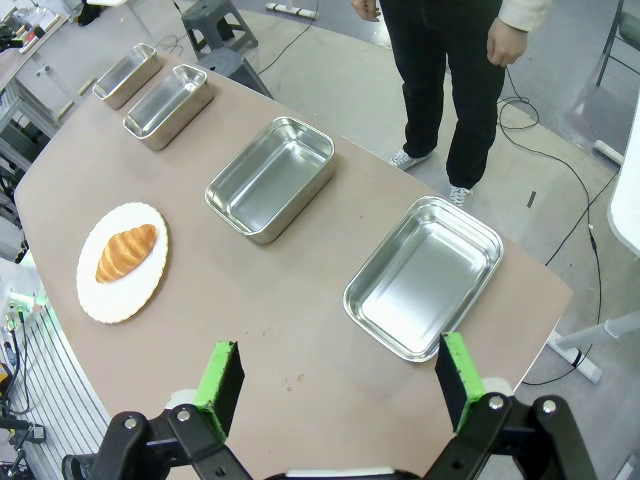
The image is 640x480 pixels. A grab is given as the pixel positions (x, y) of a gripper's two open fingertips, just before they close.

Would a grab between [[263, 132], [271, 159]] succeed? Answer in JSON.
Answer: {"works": true}

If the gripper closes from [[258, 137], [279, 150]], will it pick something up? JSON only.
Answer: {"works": true}

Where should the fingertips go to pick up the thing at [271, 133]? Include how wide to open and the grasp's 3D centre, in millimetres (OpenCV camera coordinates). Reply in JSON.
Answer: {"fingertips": [[216, 232], [241, 208]], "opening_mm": 52, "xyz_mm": [-136, -40, 524]}

